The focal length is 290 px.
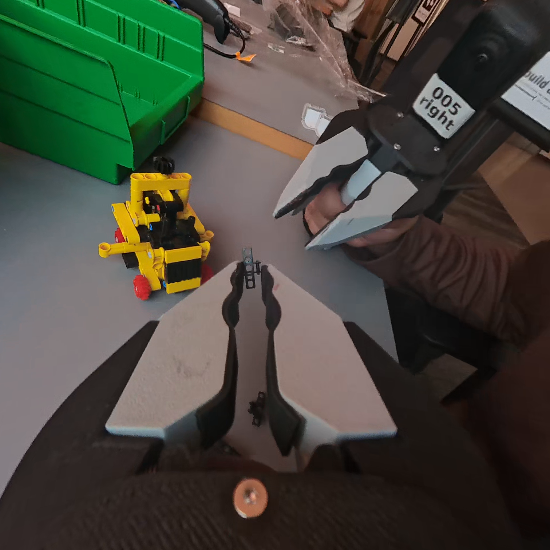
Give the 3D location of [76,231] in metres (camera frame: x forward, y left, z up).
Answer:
(0.221, 0.156, 0.033)

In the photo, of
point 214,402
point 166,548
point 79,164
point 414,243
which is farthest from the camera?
point 414,243

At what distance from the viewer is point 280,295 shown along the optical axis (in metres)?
0.107

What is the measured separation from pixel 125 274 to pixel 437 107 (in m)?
0.265

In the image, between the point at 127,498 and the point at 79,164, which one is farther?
the point at 79,164

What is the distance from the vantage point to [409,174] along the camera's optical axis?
9.15 inches

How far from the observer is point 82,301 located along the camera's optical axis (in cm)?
18.6

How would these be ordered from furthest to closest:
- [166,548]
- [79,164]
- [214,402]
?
[79,164] → [214,402] → [166,548]

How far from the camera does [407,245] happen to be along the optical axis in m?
0.329

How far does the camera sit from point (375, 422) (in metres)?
0.066

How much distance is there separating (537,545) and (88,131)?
45.4cm

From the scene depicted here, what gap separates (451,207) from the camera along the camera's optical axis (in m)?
2.741

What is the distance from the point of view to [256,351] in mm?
212

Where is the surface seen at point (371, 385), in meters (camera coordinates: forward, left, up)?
(0.075, -0.024, -0.028)

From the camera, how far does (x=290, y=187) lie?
19.3cm

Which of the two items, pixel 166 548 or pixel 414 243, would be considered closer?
pixel 166 548

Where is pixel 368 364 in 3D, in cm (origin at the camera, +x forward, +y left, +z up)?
(8.1, -2.5, -2.5)

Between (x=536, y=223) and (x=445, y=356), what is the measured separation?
8.967 feet

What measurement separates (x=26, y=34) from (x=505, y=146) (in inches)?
228.76

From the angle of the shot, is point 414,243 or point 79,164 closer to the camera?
point 79,164

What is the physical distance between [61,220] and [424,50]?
1.285 m

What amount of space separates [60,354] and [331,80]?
759mm

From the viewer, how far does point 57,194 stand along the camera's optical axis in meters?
0.237
